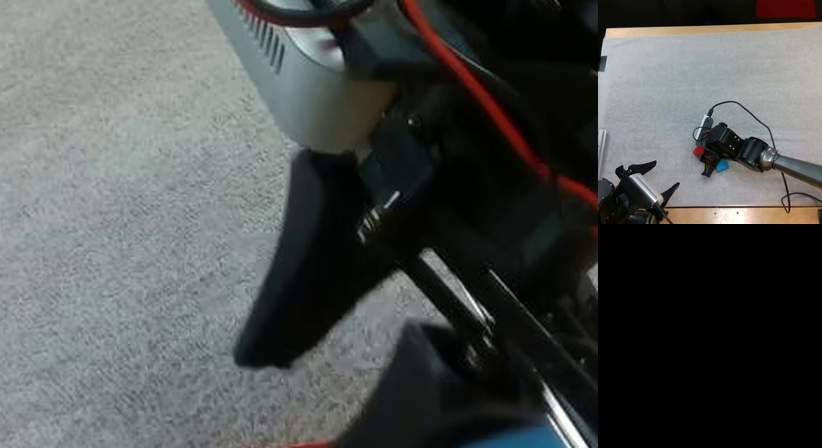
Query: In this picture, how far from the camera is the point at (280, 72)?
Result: The point at (280, 72) sits 21.6 centimetres from the camera.
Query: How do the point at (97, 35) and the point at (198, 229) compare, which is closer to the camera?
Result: Between the point at (97, 35) and the point at (198, 229), the one more in the foreground is the point at (198, 229).
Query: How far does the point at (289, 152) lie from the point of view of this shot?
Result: From where the picture was taken, the point at (289, 152) is about 52.6 centimetres away.
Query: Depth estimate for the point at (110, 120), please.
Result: The point at (110, 120) appears at a camera distance of 55.3 centimetres.
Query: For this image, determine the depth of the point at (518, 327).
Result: The depth of the point at (518, 327) is 24.1 centimetres.
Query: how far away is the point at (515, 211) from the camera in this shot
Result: The point at (515, 211) is at a depth of 24.1 centimetres.
